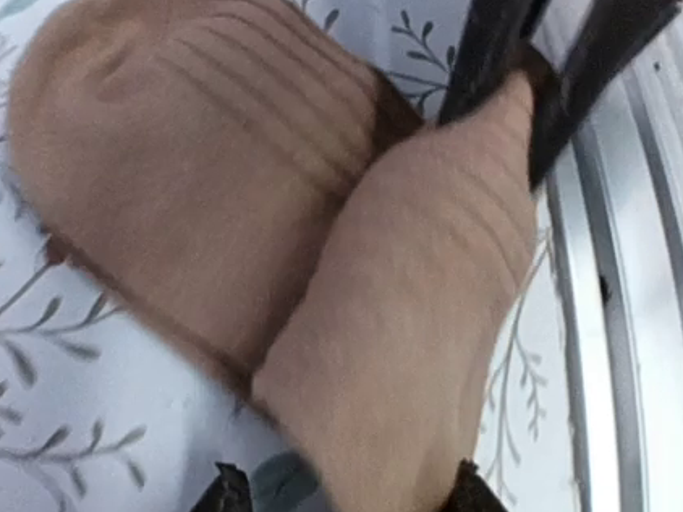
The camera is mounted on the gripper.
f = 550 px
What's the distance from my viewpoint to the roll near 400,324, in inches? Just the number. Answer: 3.2
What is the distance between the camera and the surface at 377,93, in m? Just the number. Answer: 0.132
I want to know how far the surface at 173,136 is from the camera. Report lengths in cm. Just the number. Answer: 11.6
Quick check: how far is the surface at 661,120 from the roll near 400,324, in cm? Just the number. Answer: 14.2
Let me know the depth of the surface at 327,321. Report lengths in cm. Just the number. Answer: 8.3
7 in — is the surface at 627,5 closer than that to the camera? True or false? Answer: True.
